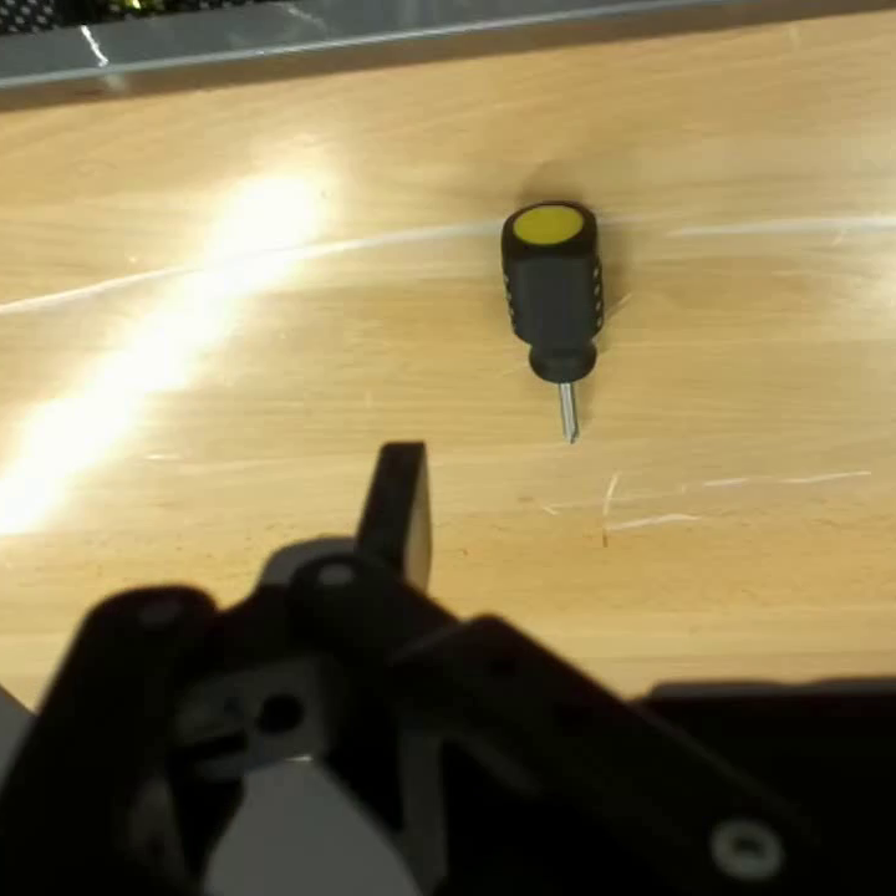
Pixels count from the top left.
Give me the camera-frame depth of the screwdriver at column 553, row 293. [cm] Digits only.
27.7

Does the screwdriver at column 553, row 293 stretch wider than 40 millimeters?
No.

